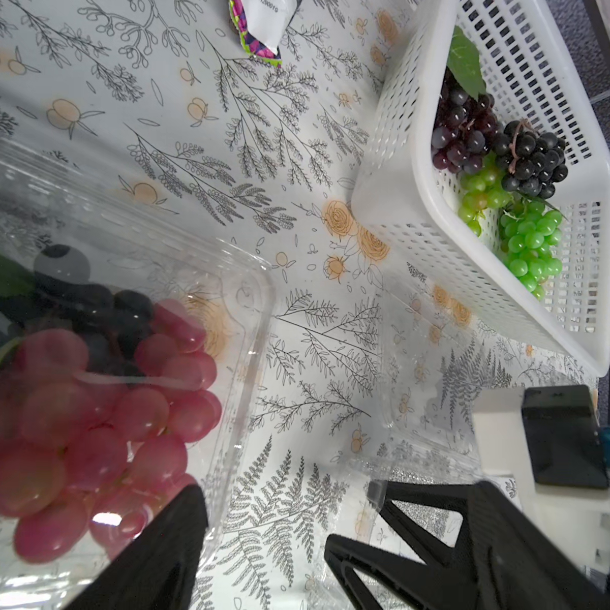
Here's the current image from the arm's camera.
What planar nudge makes the fingers point straight at the green leaf at pixel x=465, y=58? Measure in cm. Tell me briefly.
It needs 11.6 centimetres to the right and 13.2 centimetres up.
Do you know how far the fingertips are from the white basket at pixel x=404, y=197? Measure in cm. Tell me briefly.
It's 16.4 centimetres.
Quick check: fingertips to the green leaf at pixel x=465, y=58, along the approach axis, how far? Measure in cm. Tell me briefly.
The green leaf at pixel x=465, y=58: 29.6 centimetres.
